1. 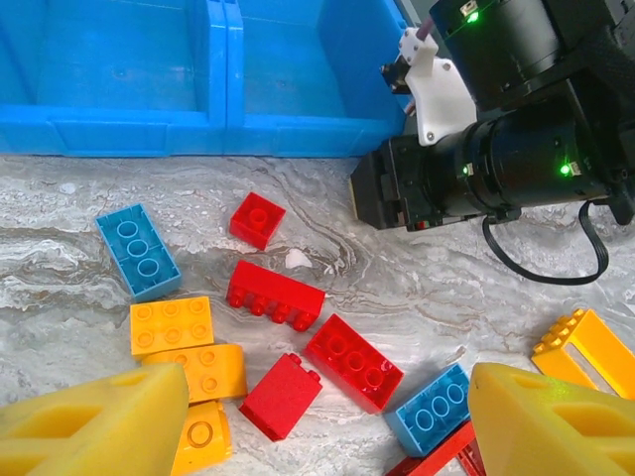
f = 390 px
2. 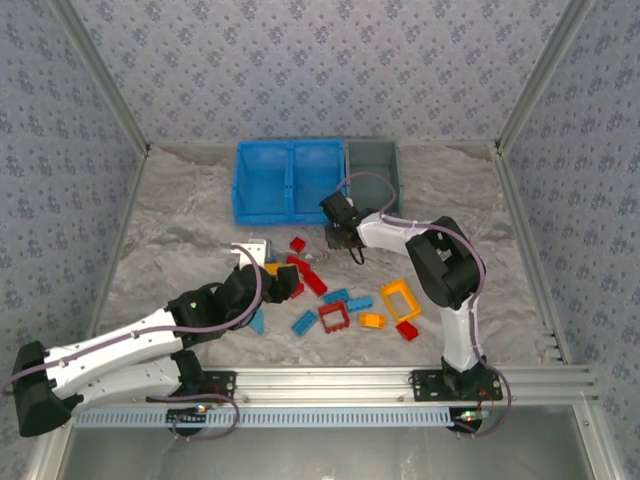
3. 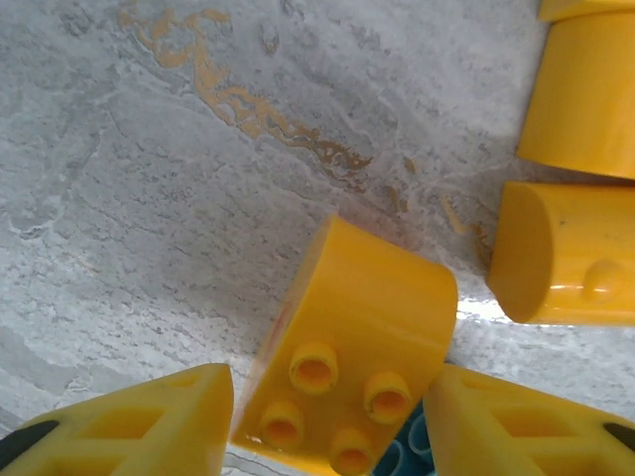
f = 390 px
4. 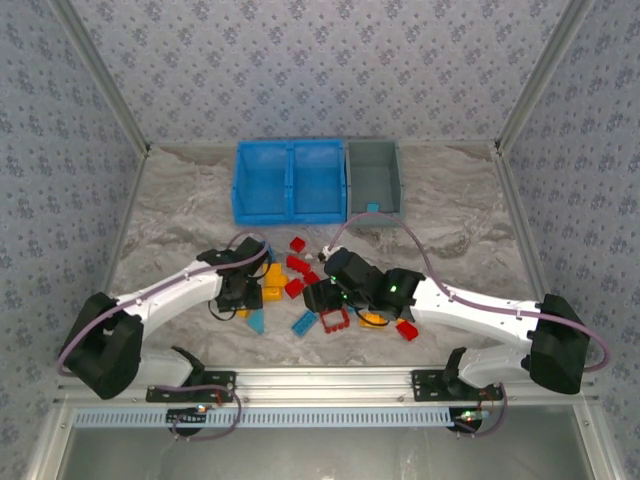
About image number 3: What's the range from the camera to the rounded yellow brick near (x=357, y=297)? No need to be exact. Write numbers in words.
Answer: eight centimetres
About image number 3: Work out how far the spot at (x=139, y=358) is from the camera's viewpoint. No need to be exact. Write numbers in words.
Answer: twelve centimetres
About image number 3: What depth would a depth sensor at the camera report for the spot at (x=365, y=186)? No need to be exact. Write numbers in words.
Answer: ten centimetres
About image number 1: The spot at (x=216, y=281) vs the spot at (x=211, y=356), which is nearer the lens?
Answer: the spot at (x=211, y=356)
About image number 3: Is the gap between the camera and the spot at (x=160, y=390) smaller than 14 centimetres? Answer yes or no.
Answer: yes
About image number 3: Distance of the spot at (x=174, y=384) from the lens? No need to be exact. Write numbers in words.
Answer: eight centimetres
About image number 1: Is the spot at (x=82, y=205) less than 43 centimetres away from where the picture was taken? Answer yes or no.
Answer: yes
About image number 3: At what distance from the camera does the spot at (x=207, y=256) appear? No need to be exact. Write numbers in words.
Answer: eleven centimetres
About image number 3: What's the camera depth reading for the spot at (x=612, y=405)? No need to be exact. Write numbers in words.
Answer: twelve centimetres
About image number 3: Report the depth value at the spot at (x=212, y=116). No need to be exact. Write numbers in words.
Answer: ten centimetres
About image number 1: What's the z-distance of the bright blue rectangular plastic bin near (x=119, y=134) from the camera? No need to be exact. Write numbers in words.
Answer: twenty-seven centimetres
